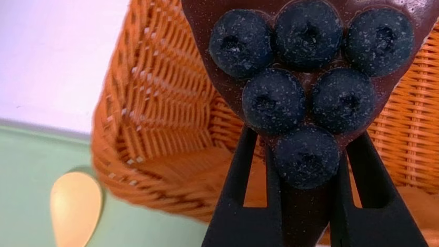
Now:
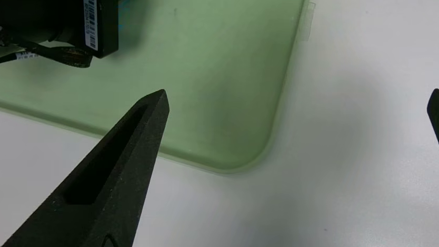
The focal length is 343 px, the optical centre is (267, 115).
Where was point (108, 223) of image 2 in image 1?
on the gripper
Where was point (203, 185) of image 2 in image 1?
out of view
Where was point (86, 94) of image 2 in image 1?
out of view
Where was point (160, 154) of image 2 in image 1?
out of view
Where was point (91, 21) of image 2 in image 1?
out of view
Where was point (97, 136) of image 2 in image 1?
out of view
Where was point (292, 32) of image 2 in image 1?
out of view
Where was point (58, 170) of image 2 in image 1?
out of view
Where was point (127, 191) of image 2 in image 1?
on the gripper
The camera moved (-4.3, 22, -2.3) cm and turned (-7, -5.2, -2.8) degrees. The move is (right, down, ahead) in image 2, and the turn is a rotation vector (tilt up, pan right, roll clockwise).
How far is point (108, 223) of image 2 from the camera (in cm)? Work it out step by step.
Same point in image 1: it moves with the camera, so can't triangulate
Depth ~ 7.0 cm
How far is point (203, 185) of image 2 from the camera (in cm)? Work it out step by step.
Same point in image 1: out of view, so can't triangulate
Depth ~ 25.2 cm
